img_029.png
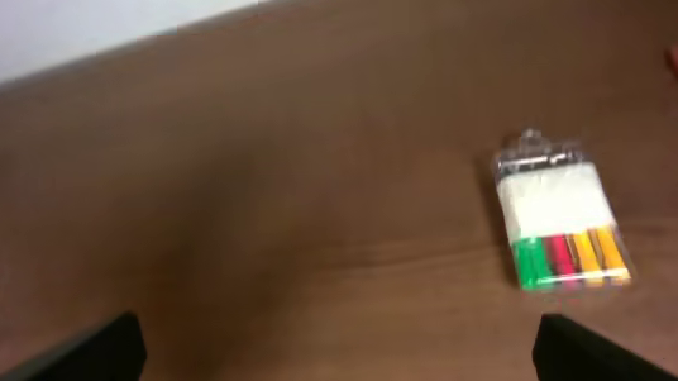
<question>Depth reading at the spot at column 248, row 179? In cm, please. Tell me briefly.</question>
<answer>Looks like 41.7 cm.</answer>
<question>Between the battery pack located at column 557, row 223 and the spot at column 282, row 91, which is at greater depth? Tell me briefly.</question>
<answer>The spot at column 282, row 91, I'd say.</answer>
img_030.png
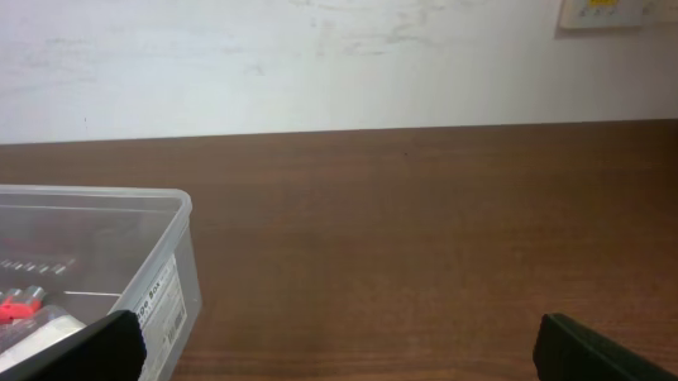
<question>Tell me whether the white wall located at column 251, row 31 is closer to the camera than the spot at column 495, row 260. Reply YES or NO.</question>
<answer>NO</answer>
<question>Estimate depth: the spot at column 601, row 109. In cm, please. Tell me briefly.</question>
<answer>I'd estimate 63.0 cm.</answer>
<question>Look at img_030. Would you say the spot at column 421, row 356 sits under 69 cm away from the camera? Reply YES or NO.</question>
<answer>YES</answer>
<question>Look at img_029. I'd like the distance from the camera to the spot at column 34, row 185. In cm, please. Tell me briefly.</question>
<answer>50.3 cm.</answer>
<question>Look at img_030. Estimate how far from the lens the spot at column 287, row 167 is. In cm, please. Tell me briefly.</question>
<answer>Roughly 52.8 cm from the viewpoint.</answer>
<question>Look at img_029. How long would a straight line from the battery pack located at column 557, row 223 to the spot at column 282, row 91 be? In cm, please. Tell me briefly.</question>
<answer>Roughly 31.6 cm.</answer>
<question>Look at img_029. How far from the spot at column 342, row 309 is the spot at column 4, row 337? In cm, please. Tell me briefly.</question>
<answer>They're about 34.0 cm apart.</answer>
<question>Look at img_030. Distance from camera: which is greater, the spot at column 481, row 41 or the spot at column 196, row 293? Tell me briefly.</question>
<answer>My answer is the spot at column 481, row 41.</answer>
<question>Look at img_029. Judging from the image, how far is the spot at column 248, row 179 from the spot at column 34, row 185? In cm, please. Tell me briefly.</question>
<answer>The distance is about 30.0 cm.</answer>
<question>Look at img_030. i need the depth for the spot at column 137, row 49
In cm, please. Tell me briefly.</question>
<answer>That's 55.5 cm.</answer>
